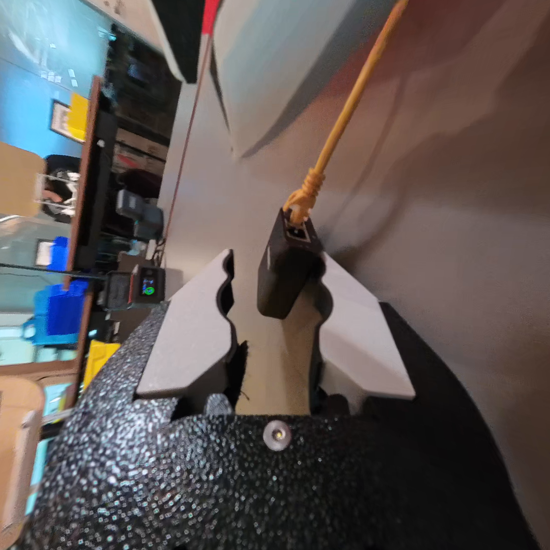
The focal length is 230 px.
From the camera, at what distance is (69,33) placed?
2580 mm

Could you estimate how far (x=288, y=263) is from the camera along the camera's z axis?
4.55 inches

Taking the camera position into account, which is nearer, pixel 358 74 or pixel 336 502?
pixel 336 502

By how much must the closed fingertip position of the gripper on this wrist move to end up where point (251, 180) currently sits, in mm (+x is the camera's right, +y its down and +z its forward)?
(-24, -83, 86)

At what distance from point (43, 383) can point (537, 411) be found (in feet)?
10.815

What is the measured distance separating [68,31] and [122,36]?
548 mm

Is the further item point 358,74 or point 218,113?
point 218,113

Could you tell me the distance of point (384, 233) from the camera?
0.122 m

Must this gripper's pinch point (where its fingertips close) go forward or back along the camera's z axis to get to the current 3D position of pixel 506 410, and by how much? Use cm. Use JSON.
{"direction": "back", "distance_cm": 7.2}

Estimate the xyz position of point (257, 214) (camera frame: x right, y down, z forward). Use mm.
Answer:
(-16, -57, 221)

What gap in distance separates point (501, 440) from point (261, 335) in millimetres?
144

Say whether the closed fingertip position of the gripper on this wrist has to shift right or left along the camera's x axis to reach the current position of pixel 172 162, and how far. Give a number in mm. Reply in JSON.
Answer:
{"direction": "left", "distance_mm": 237}

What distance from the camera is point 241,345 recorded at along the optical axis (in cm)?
21.4

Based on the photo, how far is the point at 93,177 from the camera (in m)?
1.373

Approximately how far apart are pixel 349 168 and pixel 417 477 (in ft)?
0.484

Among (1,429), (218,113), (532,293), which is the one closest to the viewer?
(532,293)

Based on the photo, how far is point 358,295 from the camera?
0.317 ft

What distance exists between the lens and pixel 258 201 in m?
0.223

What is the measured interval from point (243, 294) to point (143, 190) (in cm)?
215.0

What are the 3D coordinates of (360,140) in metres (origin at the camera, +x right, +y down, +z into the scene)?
(0.052, -0.082, 0.141)

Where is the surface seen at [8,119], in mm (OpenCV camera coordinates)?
(-2895, -1686, 2503)

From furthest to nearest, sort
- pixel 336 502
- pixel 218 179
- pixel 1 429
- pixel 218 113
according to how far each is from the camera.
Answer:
1. pixel 1 429
2. pixel 218 113
3. pixel 218 179
4. pixel 336 502

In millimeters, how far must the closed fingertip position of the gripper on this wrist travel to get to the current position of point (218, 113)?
302

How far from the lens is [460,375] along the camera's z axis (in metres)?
0.091

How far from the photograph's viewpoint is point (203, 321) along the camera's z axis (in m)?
0.083

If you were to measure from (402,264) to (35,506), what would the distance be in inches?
5.40

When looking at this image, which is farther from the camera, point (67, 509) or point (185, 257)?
point (185, 257)
